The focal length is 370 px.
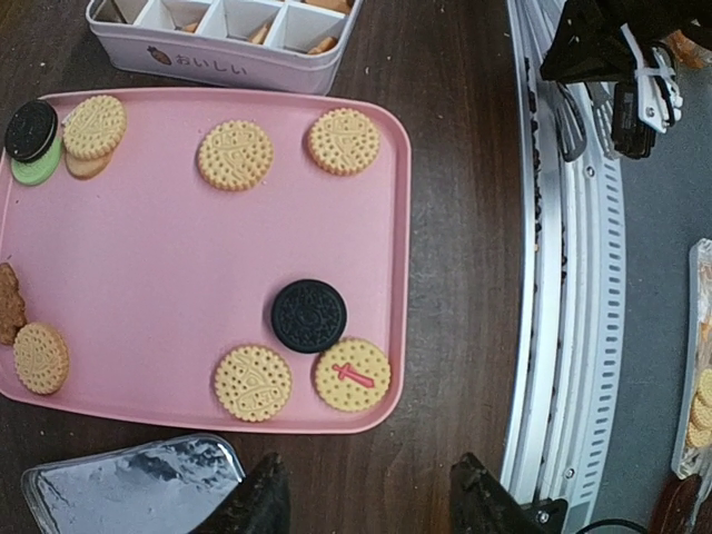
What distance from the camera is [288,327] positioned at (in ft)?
0.717

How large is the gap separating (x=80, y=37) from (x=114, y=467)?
33.6 cm

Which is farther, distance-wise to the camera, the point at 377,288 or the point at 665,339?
the point at 665,339

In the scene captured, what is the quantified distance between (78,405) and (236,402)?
0.115 meters

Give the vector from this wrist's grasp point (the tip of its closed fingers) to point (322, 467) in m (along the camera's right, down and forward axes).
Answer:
(-0.031, 0.075, 0.137)

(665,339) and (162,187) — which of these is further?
(665,339)

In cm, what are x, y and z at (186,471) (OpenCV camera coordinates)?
(-12.0, 12.8, 20.7)

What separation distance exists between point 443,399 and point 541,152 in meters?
0.220

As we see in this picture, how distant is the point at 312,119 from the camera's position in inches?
9.46

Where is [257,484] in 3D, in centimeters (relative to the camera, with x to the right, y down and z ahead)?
(-2.5, 4.7, 7.4)

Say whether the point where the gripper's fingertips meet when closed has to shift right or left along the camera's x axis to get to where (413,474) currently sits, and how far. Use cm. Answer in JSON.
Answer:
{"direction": "right", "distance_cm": 3.3}

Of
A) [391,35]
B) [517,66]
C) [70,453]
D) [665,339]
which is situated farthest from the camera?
[665,339]

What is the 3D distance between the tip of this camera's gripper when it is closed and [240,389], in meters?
0.141

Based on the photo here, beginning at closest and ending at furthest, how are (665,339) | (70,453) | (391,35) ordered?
1. (70,453)
2. (391,35)
3. (665,339)

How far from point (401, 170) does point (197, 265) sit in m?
0.148

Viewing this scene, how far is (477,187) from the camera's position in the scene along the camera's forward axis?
27.0 centimetres

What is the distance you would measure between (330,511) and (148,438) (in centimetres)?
13.5

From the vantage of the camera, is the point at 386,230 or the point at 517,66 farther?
the point at 517,66

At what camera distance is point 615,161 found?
12.15 inches

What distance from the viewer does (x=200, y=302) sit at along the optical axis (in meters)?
0.217

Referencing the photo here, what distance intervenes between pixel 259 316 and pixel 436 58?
245 mm

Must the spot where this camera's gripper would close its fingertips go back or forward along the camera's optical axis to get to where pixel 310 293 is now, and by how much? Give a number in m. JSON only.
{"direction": "forward", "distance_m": 0.131}

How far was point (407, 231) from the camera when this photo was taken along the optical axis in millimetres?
241

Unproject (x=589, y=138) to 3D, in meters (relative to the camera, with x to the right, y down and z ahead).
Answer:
(0.214, -0.134, 0.300)

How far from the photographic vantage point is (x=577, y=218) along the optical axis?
11.43 inches

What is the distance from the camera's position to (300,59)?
0.627 ft

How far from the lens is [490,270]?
26.7 cm
